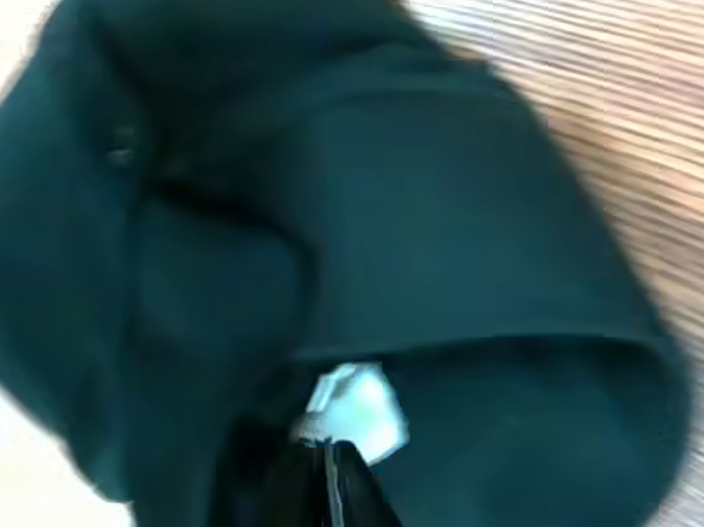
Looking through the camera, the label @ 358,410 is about 14.5 cm away.
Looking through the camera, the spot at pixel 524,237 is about 14.0 cm away.
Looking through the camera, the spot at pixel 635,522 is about 14.5 cm away.
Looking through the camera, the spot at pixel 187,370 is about 16.4 cm away.
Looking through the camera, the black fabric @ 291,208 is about 15.9 cm away.
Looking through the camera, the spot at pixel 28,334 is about 17.9 cm away.
